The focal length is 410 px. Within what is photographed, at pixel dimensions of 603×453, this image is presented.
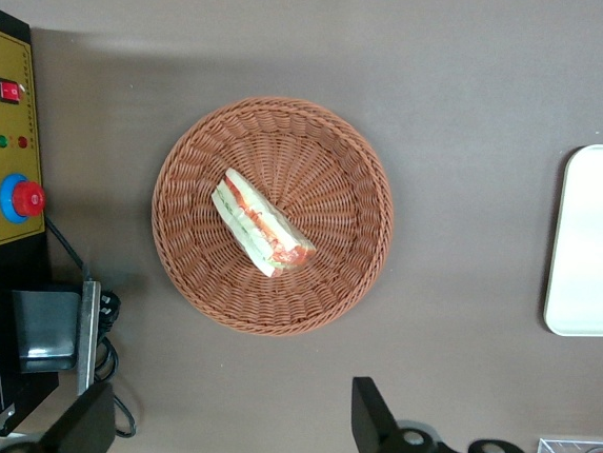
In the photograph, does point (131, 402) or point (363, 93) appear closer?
point (363, 93)

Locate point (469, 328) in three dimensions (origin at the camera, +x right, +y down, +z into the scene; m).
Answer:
(0.242, 0.146, 0.584)

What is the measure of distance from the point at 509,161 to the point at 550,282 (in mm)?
181

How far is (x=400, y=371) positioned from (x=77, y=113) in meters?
0.567

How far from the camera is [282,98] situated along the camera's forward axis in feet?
1.561

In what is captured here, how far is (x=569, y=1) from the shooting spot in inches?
20.29

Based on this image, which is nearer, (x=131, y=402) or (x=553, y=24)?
(x=553, y=24)

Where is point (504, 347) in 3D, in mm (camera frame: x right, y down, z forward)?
(295, 175, 590)

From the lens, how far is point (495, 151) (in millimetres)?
544

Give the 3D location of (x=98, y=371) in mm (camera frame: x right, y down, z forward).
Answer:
(-294, 209, 575)

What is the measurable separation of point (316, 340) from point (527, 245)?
0.322 m

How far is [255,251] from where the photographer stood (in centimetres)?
45.4

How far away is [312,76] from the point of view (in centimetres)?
52.2

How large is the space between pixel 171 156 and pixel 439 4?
0.377 meters

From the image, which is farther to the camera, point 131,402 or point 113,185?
point 131,402

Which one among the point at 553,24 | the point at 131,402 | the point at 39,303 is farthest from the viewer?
the point at 131,402

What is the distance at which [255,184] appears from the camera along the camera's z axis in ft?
1.723

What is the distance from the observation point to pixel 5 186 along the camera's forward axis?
448 mm

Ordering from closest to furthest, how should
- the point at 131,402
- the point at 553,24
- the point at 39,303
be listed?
the point at 39,303 → the point at 553,24 → the point at 131,402

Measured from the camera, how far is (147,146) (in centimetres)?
53.2

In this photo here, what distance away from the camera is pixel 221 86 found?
52.2cm

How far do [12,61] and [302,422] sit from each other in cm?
60.3

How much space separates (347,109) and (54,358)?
1.617 ft
